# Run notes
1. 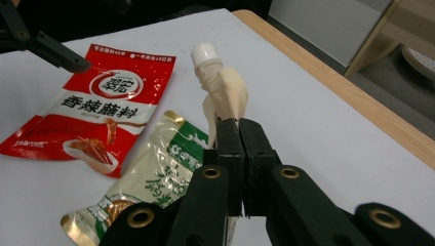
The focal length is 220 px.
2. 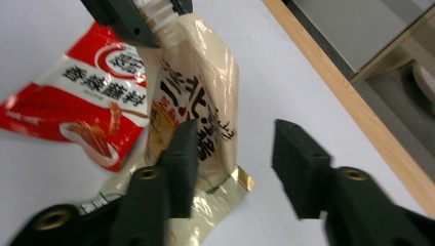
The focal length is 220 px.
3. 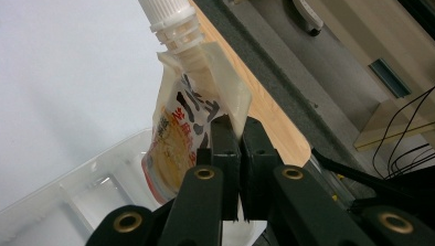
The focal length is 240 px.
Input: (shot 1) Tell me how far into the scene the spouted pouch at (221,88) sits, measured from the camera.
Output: 4.3 inches
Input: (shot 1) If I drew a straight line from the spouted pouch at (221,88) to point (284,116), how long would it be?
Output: 10.5 inches
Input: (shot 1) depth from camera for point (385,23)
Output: 44.8 inches
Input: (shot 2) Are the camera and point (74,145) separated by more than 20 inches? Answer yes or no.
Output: no
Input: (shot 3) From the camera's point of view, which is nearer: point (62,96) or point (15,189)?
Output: point (15,189)
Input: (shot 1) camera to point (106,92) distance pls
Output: 13.5 inches
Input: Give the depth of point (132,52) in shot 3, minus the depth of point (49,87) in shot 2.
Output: 2.9 inches
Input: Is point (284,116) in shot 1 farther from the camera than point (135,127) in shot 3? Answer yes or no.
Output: yes
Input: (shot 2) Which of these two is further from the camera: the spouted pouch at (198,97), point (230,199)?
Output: point (230,199)
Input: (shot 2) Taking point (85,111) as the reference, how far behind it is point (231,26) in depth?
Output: 6.8 inches
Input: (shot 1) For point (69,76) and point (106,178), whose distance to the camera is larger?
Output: point (69,76)
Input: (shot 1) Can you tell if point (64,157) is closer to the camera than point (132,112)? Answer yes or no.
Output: yes
